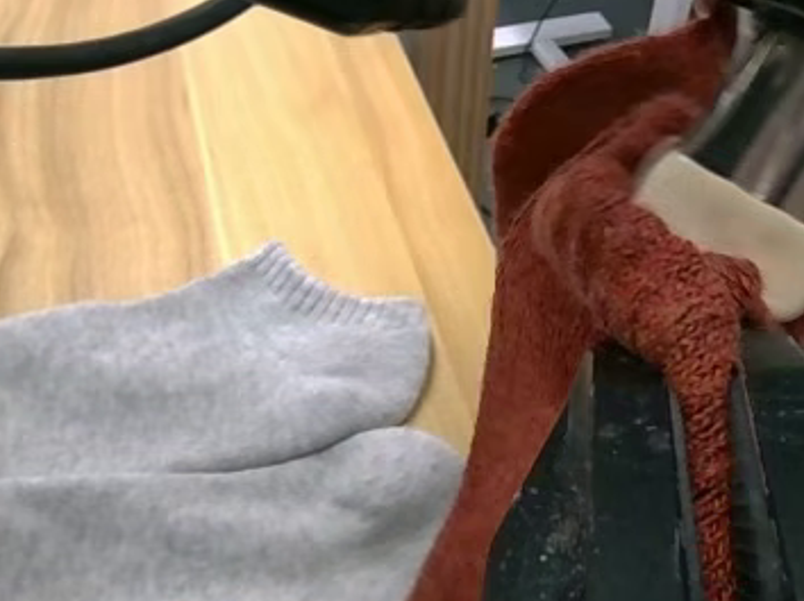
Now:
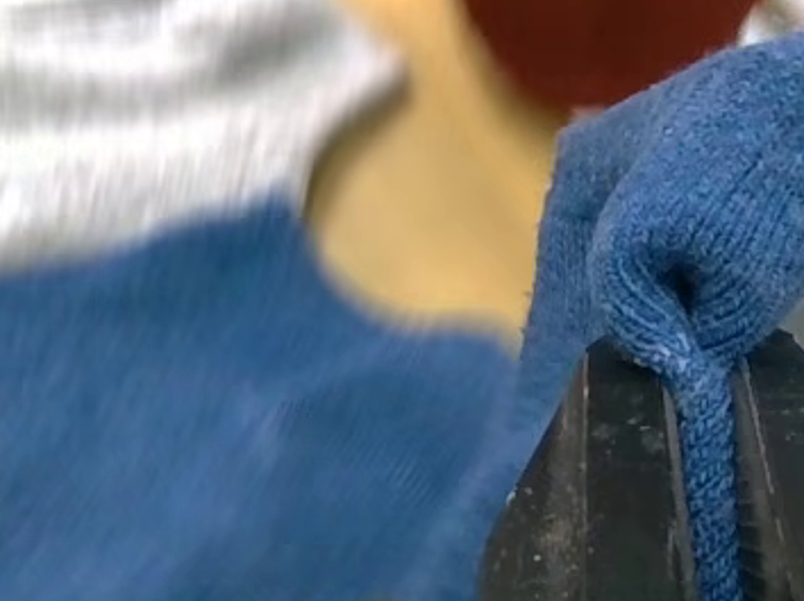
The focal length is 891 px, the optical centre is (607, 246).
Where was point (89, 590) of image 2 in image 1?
out of view
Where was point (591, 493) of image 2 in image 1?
on the gripper
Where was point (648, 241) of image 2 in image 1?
moved
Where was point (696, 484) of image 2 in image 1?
on the gripper
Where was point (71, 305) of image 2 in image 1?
out of view
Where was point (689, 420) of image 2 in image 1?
on the gripper
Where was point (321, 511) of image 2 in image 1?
out of view
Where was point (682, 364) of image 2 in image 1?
moved
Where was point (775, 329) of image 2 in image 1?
on the gripper
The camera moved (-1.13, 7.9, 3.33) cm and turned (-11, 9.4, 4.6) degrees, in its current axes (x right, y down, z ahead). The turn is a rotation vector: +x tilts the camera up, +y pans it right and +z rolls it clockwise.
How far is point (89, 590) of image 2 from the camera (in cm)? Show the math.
In image 1: out of view, so can't triangulate
Depth ~ 15.2 cm
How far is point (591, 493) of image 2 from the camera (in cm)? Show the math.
In image 1: it moves with the camera, so can't triangulate
Depth ~ 6.6 cm
